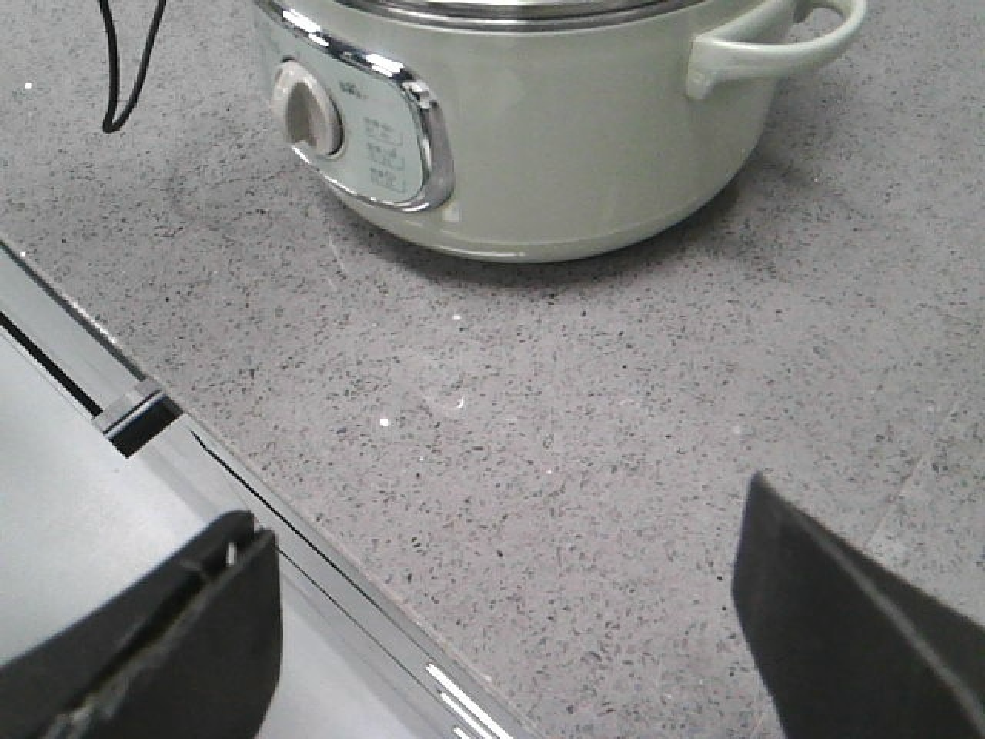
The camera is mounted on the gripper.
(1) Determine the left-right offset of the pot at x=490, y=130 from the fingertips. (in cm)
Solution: 0.3 cm left
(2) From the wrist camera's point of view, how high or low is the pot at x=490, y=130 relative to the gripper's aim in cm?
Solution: 4.9 cm up
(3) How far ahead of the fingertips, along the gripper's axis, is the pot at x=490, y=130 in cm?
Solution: Roughly 19.3 cm
